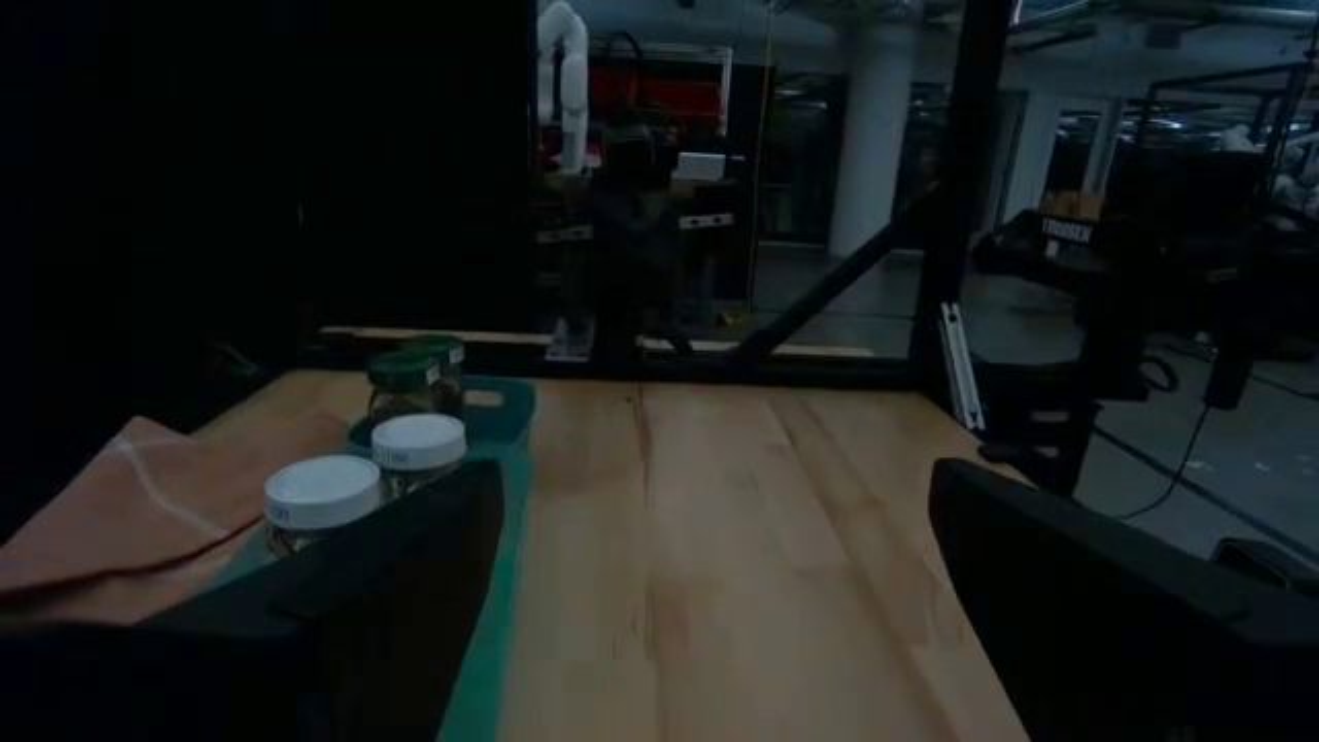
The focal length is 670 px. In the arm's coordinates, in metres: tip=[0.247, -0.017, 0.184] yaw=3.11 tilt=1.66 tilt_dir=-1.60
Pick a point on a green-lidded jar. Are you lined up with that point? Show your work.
Green-lidded jar: pixel (404, 369)
Going straight down, the gripper lands: below the picture
Gap right in the picture ~ -0.185 m
Gap up in the picture ~ 0.342 m
Picture right, in the arm's axes = (cos(yaw), sin(yaw)) = (cos(3.11), sin(3.11)) = (-1.000, 0.032)
Picture up, in the arm's axes = (-sin(yaw), cos(yaw)) = (-0.032, -1.000)
Move = gap right * picture right + gap up * picture up = -0.185 * (-1.000, 0.032) + 0.342 * (-0.032, -1.000) = (0.174, -0.348) m
Target = tip + move = (0.247, -0.017) + (0.174, -0.348) = (0.421, -0.365) m
Length of the move = sqrt(0.174**2 + (-0.348)**2) = 0.389 m
Lined up (within 0.02 m)? 0.389 >= 0.02, so no
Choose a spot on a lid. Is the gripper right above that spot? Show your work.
Lid: pixel (322, 491)
Going straight down, the gripper lands: below the picture
Gap right in the picture ~ -0.148 m
Gap up in the picture ~ 0.152 m
Picture right, in the arm's axes = (cos(yaw), sin(yaw)) = (cos(3.11), sin(3.11)) = (-1.000, 0.032)
Picture up, in the arm's axes = (-sin(yaw), cos(yaw)) = (-0.032, -1.000)
Move = gap right * picture right + gap up * picture up = -0.148 * (-1.000, 0.032) + 0.152 * (-0.032, -1.000) = (0.143, -0.157) m
Target = tip + move = (0.247, -0.017) + (0.143, -0.157) = (0.390, -0.174) m
Length of the move = sqrt(0.143**2 + (-0.157)**2) = 0.212 m
Lined up (within 0.02 m)? 0.212 >= 0.02, so no
